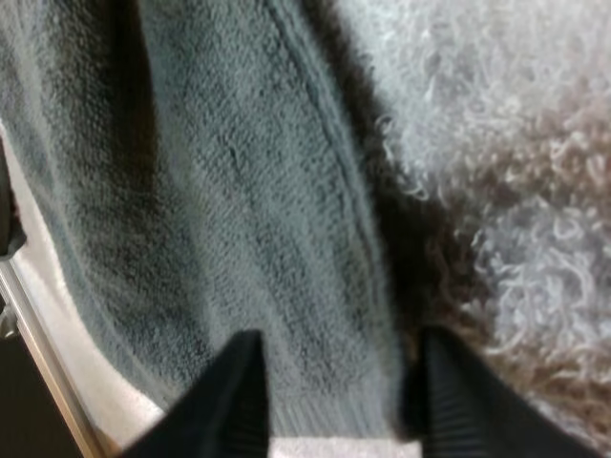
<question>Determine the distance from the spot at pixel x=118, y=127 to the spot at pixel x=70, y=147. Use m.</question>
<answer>about 0.016 m</answer>
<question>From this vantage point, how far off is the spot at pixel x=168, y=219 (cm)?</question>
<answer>about 18.1 cm</answer>
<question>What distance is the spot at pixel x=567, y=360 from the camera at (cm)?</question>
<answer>about 10.4 cm</answer>
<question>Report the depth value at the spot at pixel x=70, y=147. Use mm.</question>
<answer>about 173 mm</answer>
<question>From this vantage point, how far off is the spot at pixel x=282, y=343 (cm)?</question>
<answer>about 15.7 cm</answer>
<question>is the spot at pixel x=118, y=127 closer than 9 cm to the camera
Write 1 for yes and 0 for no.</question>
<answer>0</answer>
